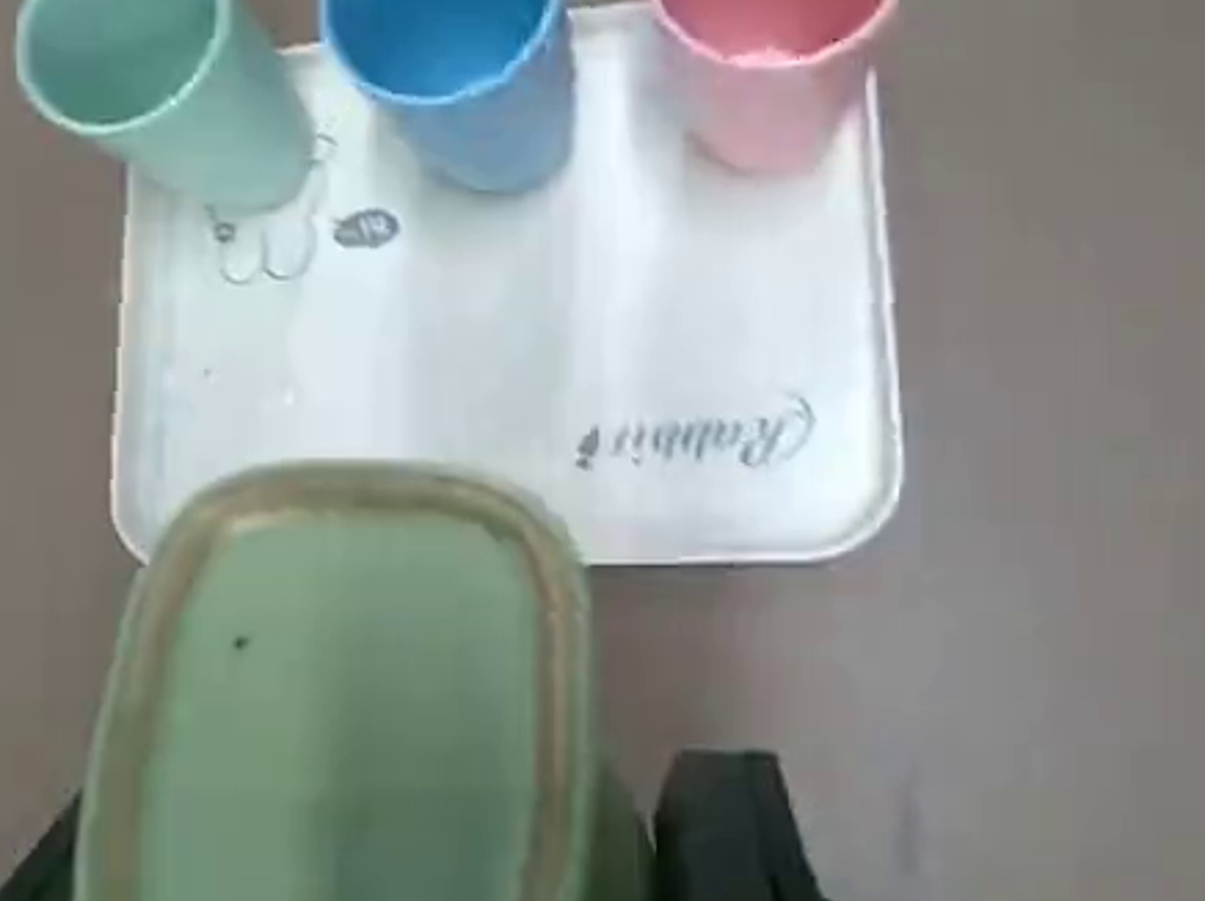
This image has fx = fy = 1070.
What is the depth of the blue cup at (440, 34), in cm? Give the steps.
Real size ≈ 7.9 cm
Opposite edges: (323, 34), (569, 34)
Size in pixels = 569 - 323 = 246 px
Distance from the camera = focal length × real size / size in pixels = 1070 × 7.9 / 246 = 34.4 cm
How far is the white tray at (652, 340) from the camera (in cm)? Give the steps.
Real size ≈ 30.9 cm
Opposite edges: (125, 283), (889, 283)
Size in pixels = 889 - 125 = 764 px
Distance from the camera = focal length × real size / size in pixels = 1070 × 30.9 / 764 = 43.3 cm
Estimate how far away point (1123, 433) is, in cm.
36.6
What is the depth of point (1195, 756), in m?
0.345
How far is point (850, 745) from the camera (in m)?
0.368
